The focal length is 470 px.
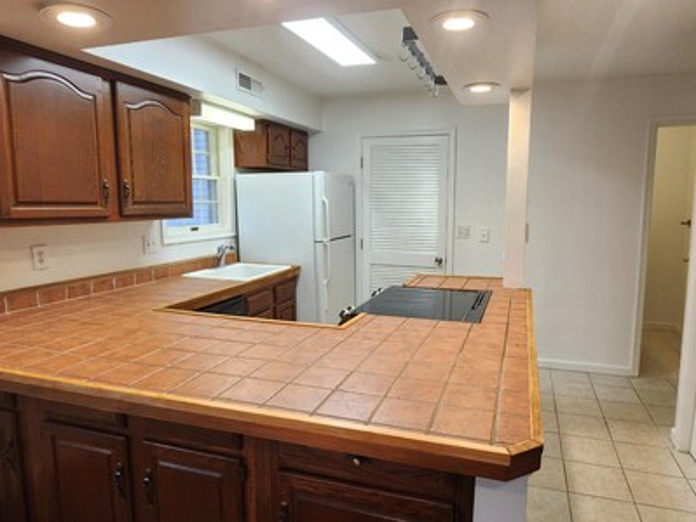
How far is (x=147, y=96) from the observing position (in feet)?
8.19

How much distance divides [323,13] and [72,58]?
4.00 ft

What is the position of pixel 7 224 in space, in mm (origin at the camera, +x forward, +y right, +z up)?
(1901, -1321, 143)

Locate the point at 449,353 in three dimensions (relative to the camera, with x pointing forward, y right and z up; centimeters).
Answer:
(148, 33, -30)

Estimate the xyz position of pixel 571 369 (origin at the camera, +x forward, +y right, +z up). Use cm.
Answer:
(366, 181, -87)

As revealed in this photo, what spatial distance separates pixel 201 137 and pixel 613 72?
9.88ft

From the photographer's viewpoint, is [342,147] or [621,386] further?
[342,147]

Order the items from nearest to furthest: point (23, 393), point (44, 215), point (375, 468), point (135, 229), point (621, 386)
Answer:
point (375, 468) → point (23, 393) → point (44, 215) → point (135, 229) → point (621, 386)

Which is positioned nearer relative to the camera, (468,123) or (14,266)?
(14,266)

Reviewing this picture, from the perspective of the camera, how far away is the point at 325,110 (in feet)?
14.0

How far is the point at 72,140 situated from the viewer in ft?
6.91

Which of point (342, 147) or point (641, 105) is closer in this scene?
point (641, 105)

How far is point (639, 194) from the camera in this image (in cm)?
332

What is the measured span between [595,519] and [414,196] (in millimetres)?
2733

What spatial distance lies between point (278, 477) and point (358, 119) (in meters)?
3.47

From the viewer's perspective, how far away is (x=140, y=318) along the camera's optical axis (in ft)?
6.58

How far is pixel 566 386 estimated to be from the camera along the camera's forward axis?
3362 mm

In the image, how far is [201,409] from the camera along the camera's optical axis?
117 cm

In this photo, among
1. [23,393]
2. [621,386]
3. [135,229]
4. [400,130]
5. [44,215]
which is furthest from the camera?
[400,130]

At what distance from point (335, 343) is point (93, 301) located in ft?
4.73

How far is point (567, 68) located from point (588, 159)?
0.69 metres

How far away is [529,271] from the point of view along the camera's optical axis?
3.69 m

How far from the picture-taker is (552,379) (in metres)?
3.50
